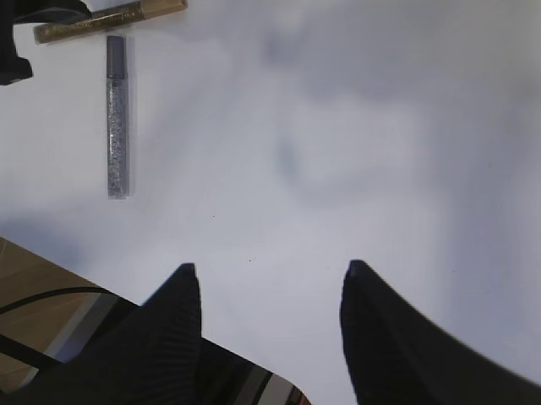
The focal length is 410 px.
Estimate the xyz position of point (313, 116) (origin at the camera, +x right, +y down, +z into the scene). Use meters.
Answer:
(0.031, -0.054, 0.317)

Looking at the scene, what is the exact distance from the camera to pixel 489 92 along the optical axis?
293mm

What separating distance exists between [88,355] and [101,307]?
831mm

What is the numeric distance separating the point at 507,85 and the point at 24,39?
382 millimetres

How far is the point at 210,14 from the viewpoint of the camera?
0.322 m

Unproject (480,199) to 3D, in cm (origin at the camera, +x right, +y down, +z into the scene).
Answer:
(15.1, 0.9, 30.3)

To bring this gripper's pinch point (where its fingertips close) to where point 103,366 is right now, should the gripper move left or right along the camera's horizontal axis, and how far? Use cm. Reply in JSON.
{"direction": "left", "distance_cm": 2.7}

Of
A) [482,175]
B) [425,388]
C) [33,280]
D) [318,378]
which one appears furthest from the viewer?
[33,280]

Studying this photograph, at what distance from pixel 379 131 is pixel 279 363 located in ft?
0.680

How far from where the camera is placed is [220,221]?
0.343 metres

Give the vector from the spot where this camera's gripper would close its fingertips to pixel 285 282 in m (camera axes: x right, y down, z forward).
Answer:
(0.012, 0.053, 0.218)

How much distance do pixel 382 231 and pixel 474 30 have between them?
0.511 ft

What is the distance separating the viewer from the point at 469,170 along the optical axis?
302mm

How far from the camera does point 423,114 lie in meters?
0.302

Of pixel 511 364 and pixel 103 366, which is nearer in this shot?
pixel 103 366

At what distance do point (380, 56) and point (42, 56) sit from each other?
27.7cm

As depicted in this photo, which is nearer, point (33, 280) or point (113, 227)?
point (113, 227)

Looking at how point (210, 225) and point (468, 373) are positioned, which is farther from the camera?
point (210, 225)

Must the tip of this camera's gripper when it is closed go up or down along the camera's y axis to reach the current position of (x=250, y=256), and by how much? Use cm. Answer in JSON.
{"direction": "down", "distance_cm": 3.3}

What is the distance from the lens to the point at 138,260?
0.361 meters

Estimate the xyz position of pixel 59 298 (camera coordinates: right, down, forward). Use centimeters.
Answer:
(-62.5, 32.8, 122.7)

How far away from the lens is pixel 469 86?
0.294 m

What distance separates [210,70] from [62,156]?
152 mm

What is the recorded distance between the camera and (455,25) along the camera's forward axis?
29.1cm

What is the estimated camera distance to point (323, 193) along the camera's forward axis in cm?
32.4

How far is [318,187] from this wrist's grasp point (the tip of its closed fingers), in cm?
20.8

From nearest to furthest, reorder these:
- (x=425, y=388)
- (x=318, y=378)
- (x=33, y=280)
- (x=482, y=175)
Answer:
(x=425, y=388) → (x=482, y=175) → (x=318, y=378) → (x=33, y=280)
